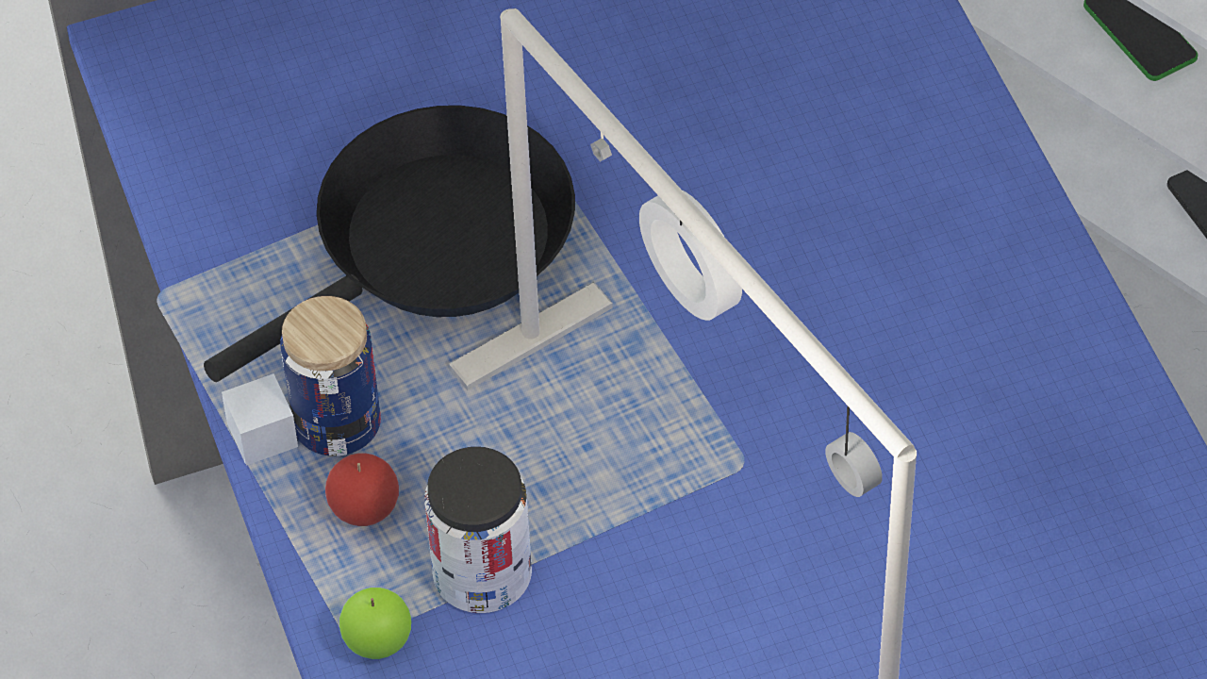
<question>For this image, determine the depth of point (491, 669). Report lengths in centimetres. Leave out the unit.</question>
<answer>320</answer>
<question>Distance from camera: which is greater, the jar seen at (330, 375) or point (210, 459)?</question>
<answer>point (210, 459)</answer>
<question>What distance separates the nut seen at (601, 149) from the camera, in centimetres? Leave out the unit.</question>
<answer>300</answer>
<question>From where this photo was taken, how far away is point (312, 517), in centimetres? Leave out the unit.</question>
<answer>330</answer>
